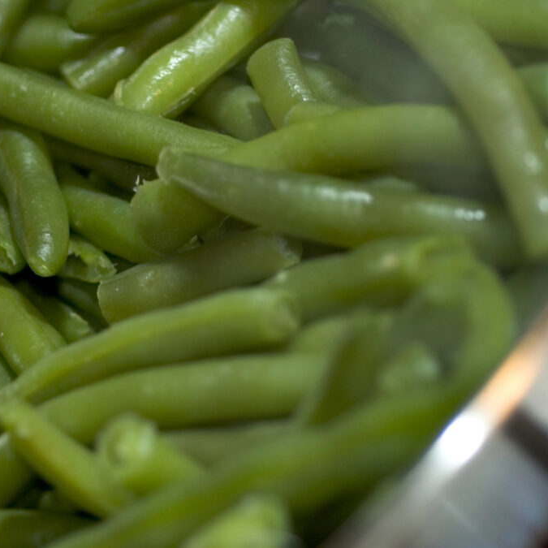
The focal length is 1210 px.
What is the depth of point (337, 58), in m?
0.271
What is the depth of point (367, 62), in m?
0.259
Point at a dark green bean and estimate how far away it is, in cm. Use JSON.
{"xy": [339, 205], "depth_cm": 21.0}
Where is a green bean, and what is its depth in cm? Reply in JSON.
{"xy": [285, 472], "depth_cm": 17.9}
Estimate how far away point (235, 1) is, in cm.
27.1
